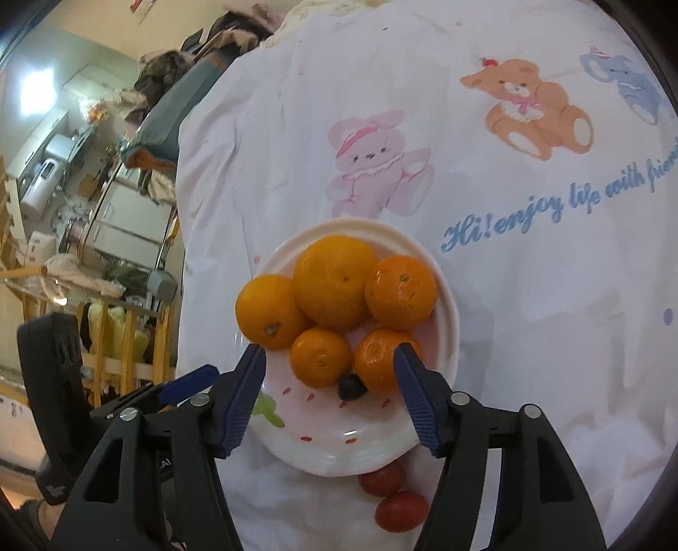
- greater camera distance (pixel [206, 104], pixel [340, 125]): pixel [206, 104]
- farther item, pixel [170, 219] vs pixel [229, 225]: pixel [170, 219]
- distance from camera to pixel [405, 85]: 22.0 cm
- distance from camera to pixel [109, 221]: 168.9 cm
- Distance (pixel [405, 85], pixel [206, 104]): 42.7 cm
